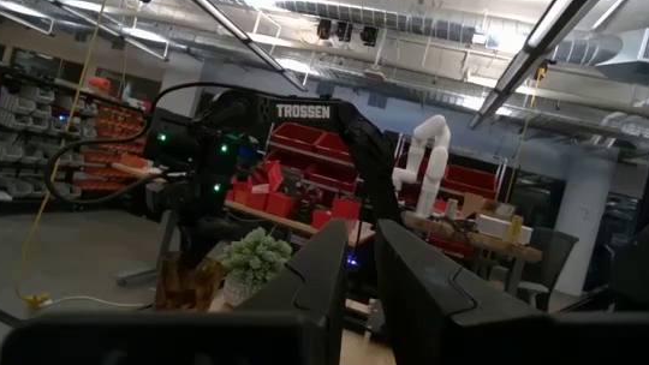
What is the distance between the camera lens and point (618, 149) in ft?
15.32

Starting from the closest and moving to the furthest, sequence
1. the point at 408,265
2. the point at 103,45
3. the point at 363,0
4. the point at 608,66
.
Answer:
the point at 408,265
the point at 608,66
the point at 363,0
the point at 103,45

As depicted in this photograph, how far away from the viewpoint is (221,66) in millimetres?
5474

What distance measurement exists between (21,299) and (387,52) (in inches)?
160.14

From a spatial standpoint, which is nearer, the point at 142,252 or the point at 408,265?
the point at 408,265

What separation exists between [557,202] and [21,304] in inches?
209.07

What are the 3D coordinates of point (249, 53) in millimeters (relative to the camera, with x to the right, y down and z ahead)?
(-1011, -1743, 5218)

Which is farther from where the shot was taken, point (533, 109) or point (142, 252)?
point (533, 109)

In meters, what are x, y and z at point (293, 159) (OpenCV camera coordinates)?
(-0.445, -0.345, 5.708)

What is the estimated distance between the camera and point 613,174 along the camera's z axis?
15.292ft

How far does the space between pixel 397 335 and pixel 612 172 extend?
5.78 meters

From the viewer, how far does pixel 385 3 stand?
3.52 m

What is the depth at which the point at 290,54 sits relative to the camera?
17.034 feet

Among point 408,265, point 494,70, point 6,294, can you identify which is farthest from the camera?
point 494,70

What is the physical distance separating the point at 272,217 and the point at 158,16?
363.5cm

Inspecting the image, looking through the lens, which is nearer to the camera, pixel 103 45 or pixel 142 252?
pixel 142 252

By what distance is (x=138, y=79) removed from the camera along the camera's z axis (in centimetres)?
528.2

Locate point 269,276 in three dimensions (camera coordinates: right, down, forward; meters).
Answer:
(-0.098, 0.169, 0.704)

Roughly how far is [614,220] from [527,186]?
3.541 feet

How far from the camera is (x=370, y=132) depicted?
26.53 inches

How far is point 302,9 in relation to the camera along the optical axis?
3.83m

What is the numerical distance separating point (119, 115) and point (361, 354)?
4.69m

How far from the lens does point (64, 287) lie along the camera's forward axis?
104.08 inches
